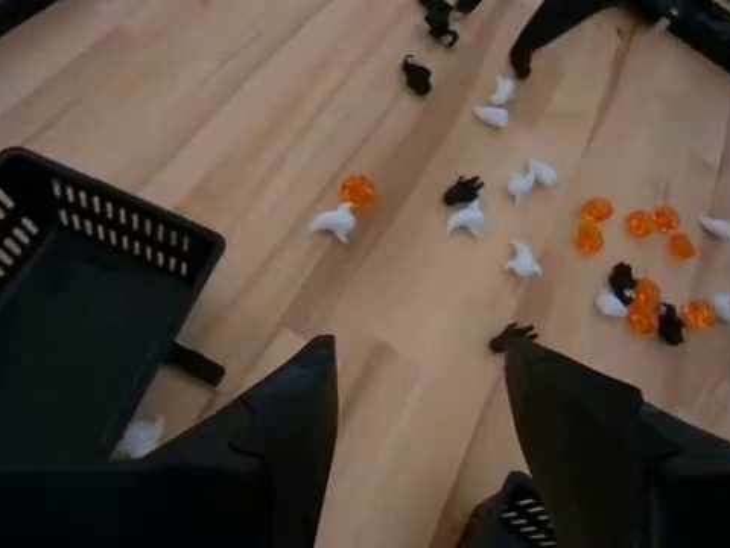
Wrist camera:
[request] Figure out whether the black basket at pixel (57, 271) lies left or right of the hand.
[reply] left
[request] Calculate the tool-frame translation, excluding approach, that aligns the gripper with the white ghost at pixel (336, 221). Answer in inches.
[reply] left by 1.8 in, down by 0.8 in
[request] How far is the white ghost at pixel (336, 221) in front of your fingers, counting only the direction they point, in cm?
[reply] 22.4 cm
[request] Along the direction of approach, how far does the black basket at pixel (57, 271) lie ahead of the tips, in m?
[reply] 0.158 m
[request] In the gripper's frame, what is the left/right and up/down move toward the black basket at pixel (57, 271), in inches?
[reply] left by 7.7 in, down by 1.3 in
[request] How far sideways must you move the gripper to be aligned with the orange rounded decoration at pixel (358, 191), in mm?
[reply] left by 33 mm
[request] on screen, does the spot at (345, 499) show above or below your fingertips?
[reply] below
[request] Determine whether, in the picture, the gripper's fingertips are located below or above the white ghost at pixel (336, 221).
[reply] below
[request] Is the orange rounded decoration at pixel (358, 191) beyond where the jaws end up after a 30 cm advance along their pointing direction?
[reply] no
